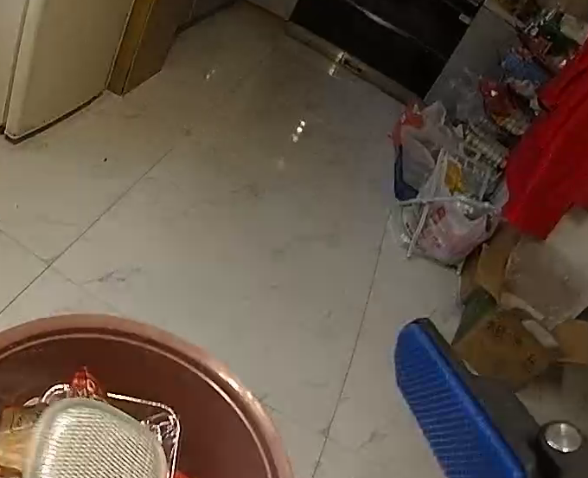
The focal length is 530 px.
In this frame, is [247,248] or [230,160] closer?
[247,248]

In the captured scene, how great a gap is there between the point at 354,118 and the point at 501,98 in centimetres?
72.7

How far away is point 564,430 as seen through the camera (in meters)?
0.08

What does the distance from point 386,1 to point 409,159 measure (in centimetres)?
105.7

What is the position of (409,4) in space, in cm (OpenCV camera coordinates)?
(67.1, -123.5, 266.2)

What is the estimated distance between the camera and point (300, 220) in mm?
1776

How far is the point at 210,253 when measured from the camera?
1471 millimetres

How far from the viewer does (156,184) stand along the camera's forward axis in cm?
155.7

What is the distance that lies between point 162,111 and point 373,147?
101.1 cm

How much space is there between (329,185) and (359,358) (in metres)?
0.76

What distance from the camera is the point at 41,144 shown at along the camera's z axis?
1428mm

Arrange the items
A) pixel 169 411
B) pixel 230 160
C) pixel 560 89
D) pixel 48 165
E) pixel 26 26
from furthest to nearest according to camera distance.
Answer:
1. pixel 230 160
2. pixel 560 89
3. pixel 48 165
4. pixel 26 26
5. pixel 169 411

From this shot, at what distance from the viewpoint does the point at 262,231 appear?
1645mm

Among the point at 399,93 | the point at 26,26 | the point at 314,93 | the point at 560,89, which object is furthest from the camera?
the point at 399,93

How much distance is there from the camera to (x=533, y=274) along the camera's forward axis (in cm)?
173.4

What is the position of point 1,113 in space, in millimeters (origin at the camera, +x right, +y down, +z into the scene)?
(-813, -343, 1301)

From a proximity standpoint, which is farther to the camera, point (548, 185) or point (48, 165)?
point (548, 185)

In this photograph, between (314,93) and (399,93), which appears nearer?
(314,93)

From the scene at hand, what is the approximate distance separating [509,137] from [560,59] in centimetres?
44.1

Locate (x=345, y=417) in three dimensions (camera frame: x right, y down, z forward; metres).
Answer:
(0.143, 0.454, 1.310)

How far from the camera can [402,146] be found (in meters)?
2.29

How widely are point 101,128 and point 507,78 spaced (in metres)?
1.77

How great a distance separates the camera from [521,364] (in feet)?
5.25
